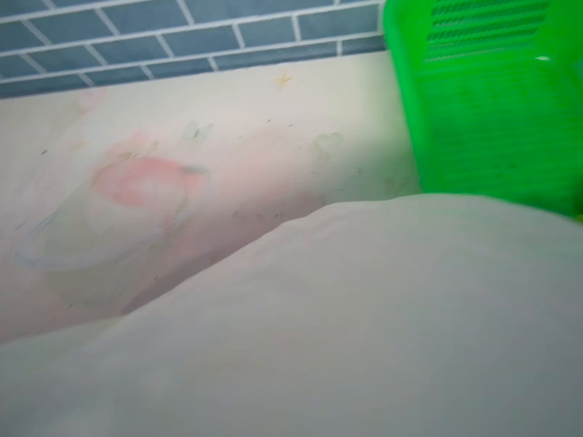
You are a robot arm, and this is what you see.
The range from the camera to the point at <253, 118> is 37.6 cm.
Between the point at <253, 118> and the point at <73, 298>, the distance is 31.0 cm.
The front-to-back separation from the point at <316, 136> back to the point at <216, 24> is 5.8 cm.
